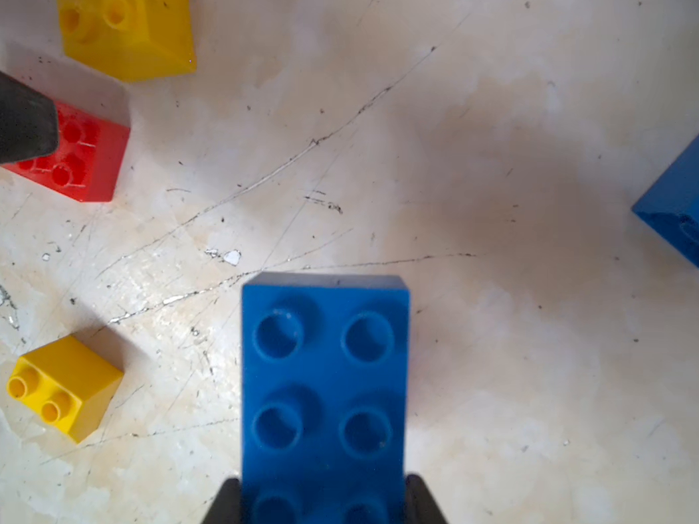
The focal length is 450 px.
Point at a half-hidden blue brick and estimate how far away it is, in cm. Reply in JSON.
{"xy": [323, 327], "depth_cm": 8.3}
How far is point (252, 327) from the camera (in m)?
0.083
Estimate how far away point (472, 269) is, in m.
0.173
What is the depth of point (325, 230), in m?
0.181
